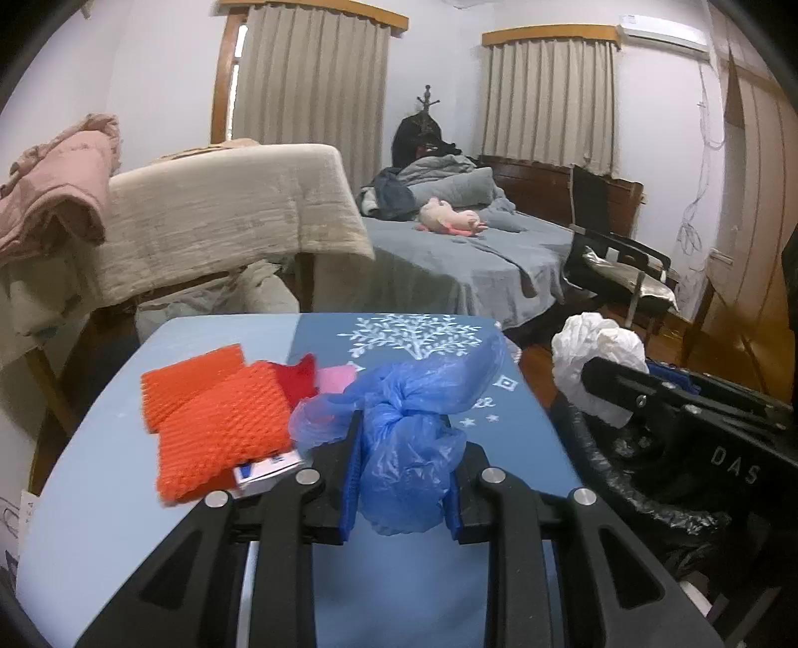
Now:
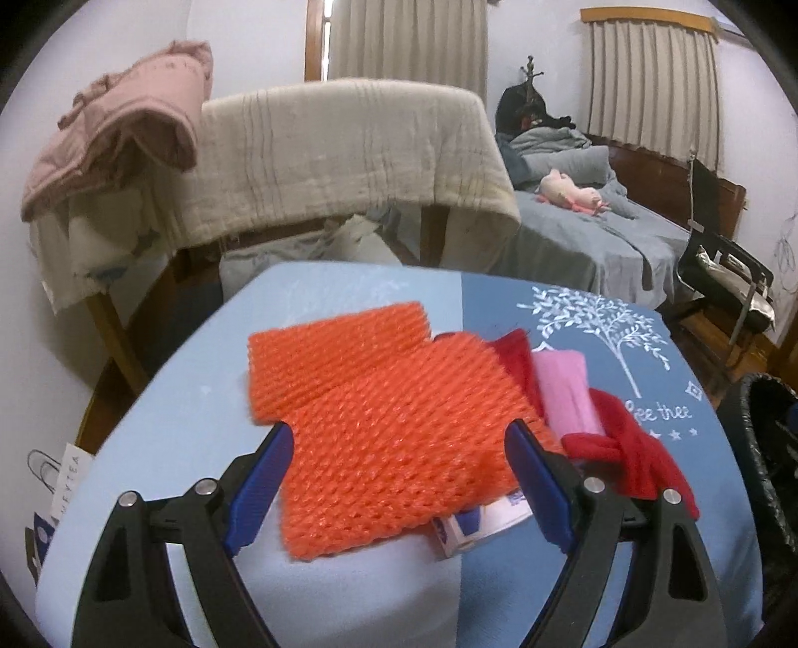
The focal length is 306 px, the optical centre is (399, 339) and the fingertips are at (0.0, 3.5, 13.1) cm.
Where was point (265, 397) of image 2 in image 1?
[152, 414]
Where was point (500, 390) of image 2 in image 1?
[267, 394]
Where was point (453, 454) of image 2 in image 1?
[230, 430]
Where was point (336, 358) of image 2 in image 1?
[192, 384]
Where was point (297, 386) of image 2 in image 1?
[170, 405]
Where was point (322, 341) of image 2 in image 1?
[182, 375]
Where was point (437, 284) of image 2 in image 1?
[278, 325]
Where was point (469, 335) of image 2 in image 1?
[264, 362]
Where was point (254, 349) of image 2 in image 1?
[144, 384]
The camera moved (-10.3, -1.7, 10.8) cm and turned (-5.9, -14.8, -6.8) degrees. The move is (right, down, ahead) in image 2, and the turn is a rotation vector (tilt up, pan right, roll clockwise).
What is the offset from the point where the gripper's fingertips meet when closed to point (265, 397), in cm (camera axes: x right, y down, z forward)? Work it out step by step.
Same point in image 1: (152, 414)
Lens distortion: too large to triangulate
Depth by eye ~ 19.1 cm
Right of the camera ~ -9.1 cm
Down from the camera ~ 3.9 cm
Offset = (right, down, depth) - fingertips = (-9.1, 3.9, 19.1) - (0.0, 3.5, 13.1) = (-9.1, 0.4, 6.0) cm
Between the fingers? no
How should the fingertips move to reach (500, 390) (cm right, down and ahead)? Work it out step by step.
Same point in image 1: (267, 394)
Lens distortion: too large to triangulate
Depth by eye ~ 15.8 cm
Right of the camera ~ 5.5 cm
Down from the camera ~ 2.8 cm
Offset = (right, down, depth) - fingertips = (5.5, 2.8, 15.8) - (0.0, 3.5, 13.1) = (5.5, -0.7, 2.7) cm
Between the fingers? no
